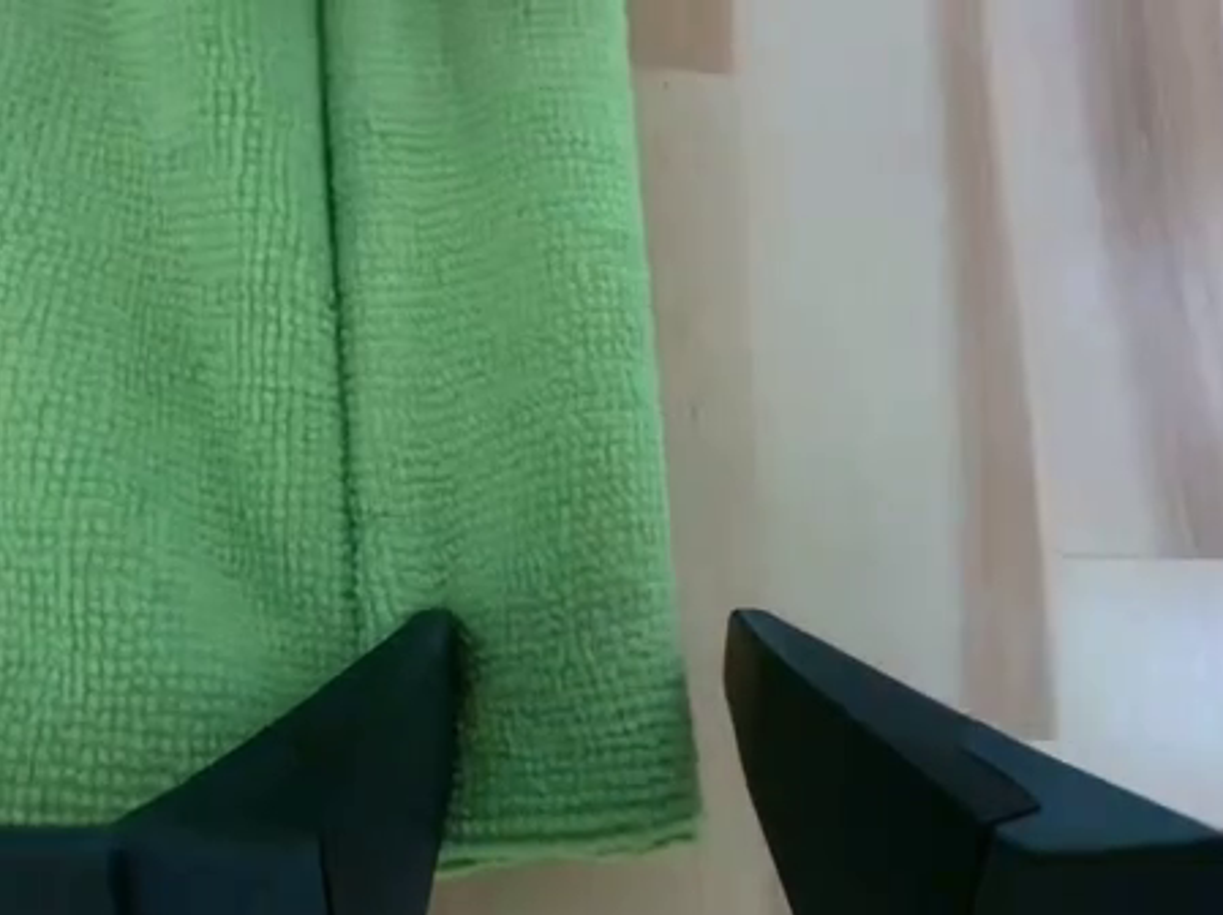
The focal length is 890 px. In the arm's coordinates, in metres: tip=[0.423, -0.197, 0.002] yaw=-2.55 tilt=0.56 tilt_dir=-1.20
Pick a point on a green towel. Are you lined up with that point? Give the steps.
Green towel: at (143, 355)
Where the gripper would land: (584, 652)
Error right in the picture ≈ -0.056 m
Error up in the picture ≈ 0.037 m
Picture right, in the arm's axes = (cos(yaw), sin(yaw)) = (cos(-2.55), sin(-2.55)) = (-0.830, -0.558)
Picture up, in the arm's axes = (-sin(yaw), cos(yaw)) = (0.558, -0.830)
Move = error right · picture right + error up · picture up = -0.056 · (-0.830, -0.558) + 0.037 · (0.558, -0.830) = (0.067, 0.001) m
Goal = tip + move = (0.423, -0.197) + (0.067, 0.001) = (0.490, -0.196) m
Distance to move = √(0.067² + 0.001²) = 0.067 m
Lined up (within 0.02 m)? 0.067 ≥ 0.02, so no
